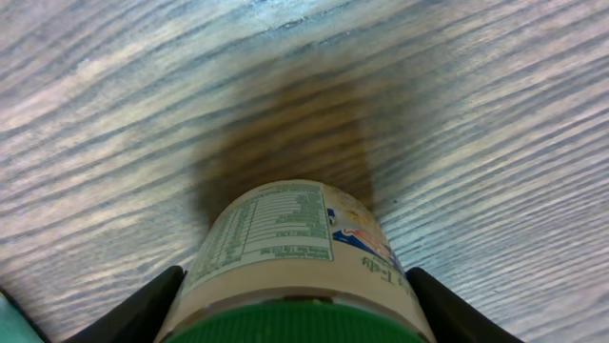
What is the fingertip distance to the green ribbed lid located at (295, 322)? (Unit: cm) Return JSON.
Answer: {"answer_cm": 4.2}
